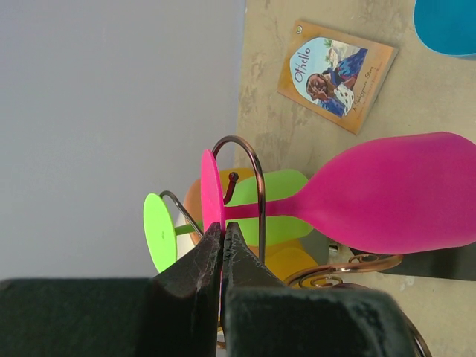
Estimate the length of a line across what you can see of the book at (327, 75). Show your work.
Real size: about 12.7 cm
Opposite edges: (312, 109), (347, 34)
Size in pixels = sqrt((347 - 312)^2 + (109 - 34)^2) = 83 px
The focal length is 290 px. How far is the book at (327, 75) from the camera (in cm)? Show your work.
Distance = focal length * real size / size in pixels = 290 * 12.7 / 83 = 44.4 cm
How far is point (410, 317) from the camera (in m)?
0.423
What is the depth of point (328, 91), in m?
0.480
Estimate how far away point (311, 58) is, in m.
0.495
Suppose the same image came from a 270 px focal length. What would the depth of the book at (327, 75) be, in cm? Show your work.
Distance = focal length * real size / size in pixels = 270 * 12.7 / 83 = 41.3 cm
